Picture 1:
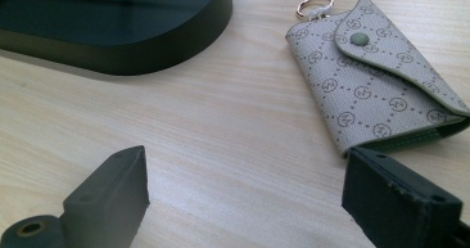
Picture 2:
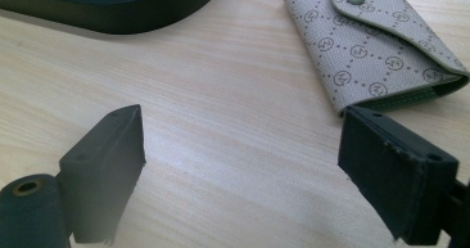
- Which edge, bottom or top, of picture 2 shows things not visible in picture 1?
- bottom
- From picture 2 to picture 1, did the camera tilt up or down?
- up
